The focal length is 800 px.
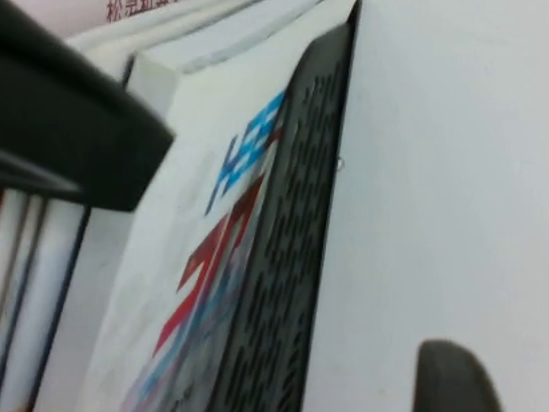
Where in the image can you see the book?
[215, 284]

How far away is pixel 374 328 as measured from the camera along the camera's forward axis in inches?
18.46

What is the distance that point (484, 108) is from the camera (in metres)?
0.409

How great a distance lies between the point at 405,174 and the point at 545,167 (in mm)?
68

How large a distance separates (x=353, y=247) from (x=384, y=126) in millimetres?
73

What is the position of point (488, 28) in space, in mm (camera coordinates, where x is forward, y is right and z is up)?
(396, 103, 86)

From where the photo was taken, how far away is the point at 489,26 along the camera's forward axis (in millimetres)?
396

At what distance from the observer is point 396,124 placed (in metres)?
0.425

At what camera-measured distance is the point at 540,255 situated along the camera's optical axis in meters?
0.425

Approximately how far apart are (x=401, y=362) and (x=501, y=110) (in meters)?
0.156

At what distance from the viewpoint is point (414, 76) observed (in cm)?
41.4

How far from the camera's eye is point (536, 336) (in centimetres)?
44.0

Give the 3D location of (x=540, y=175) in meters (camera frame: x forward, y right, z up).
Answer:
(0.411, 0.132, 0.016)

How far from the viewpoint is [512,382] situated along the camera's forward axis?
454mm

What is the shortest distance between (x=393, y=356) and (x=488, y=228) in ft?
0.315
